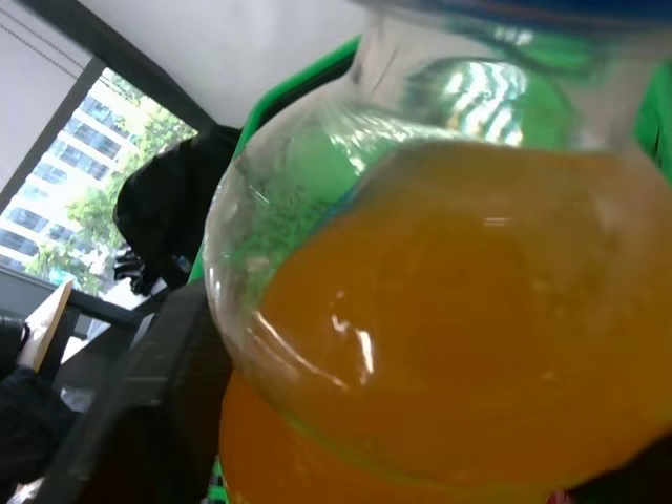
The z-distance from the camera to pixel (173, 307) is 68 mm.
From the viewpoint of this photo, pixel (198, 344) is 64 mm away.
The camera sees pixel (135, 66) at a depth of 1007 mm.
